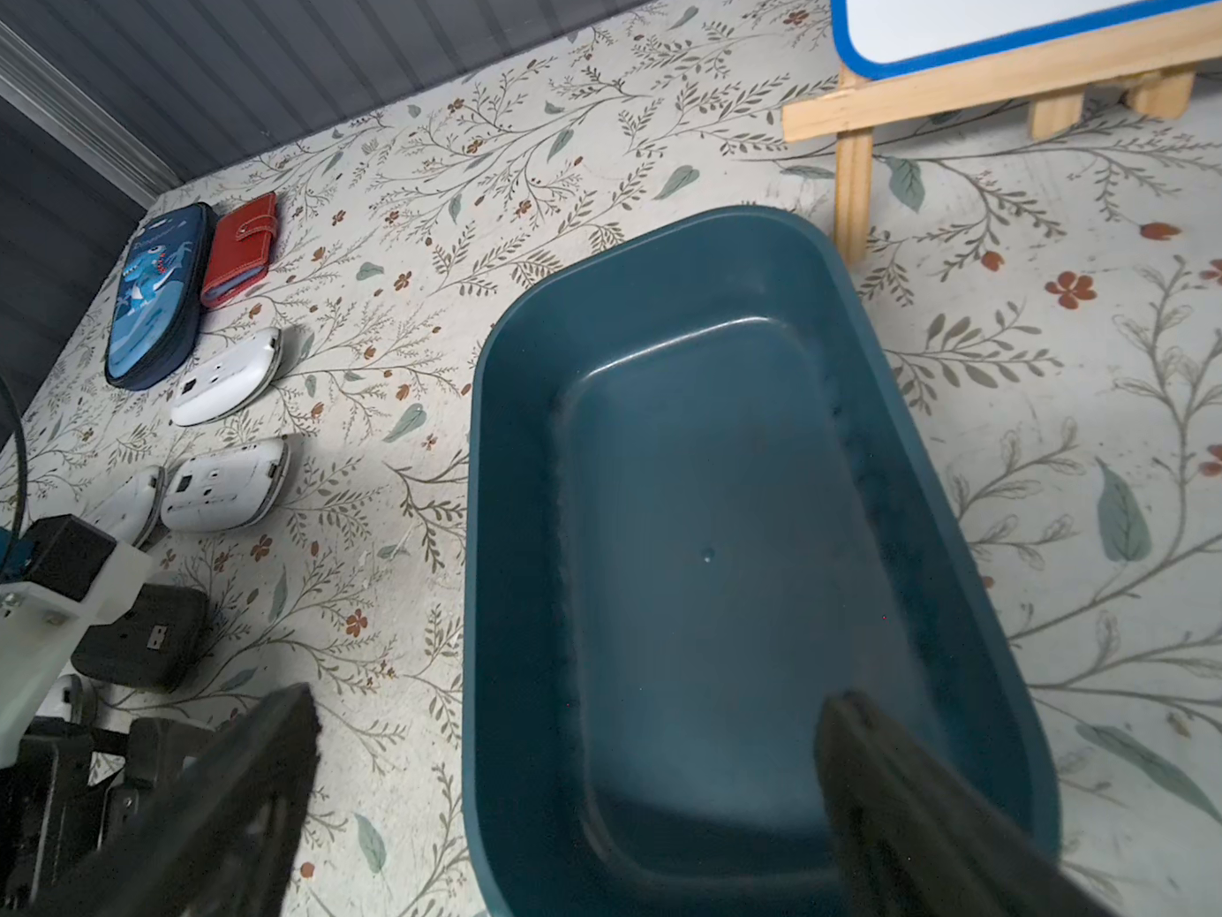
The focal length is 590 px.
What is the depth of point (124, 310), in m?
0.573
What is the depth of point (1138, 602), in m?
0.194
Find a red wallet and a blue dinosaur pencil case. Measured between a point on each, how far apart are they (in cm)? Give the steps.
Red wallet: at (247, 229), depth ~ 57.8 cm
Blue dinosaur pencil case: at (153, 329), depth ~ 52.7 cm
Gap across the image ~ 11.0 cm
Depth gap = 57.8 - 52.7 = 5.1 cm
Straight-line distance = sqrt(gap across the image**2 + depth gap**2) = sqrt(11.0**2 + 5.1**2) = 12.1 cm
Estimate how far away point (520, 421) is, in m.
0.292
